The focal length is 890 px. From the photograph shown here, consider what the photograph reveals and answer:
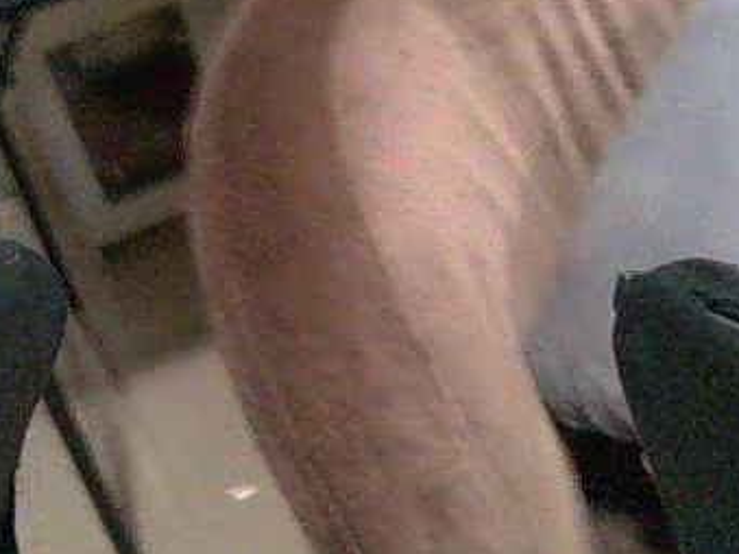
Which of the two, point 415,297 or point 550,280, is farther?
point 550,280

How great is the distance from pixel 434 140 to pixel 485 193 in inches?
1.92

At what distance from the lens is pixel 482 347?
0.43 m

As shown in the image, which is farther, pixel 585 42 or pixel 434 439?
pixel 585 42

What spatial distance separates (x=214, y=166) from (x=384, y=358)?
0.15 metres

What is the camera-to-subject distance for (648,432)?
0.10m

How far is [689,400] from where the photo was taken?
9.1cm

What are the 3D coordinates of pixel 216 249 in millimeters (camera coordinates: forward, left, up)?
(446, 77, 14)

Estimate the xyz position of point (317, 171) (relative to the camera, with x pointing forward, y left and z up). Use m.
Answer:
(0.446, 0.027, 0.053)

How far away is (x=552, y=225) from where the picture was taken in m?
0.58

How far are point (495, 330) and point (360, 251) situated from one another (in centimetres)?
7.8

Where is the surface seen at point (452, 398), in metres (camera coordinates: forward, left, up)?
(0.405, -0.035, -0.053)

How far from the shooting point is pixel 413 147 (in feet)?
1.58

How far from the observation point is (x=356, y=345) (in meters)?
0.40

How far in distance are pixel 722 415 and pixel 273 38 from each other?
46.1 cm

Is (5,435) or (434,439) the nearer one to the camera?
(5,435)

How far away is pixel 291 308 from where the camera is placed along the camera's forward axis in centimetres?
41.5

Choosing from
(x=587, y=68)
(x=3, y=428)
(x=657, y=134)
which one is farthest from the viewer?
(x=587, y=68)

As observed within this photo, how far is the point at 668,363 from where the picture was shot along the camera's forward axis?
0.312ft

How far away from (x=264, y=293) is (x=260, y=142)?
0.09 m

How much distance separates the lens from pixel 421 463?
0.39 metres

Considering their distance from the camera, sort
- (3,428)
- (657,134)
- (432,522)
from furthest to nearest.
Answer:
(657,134), (432,522), (3,428)

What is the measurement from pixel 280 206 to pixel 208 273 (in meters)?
0.05
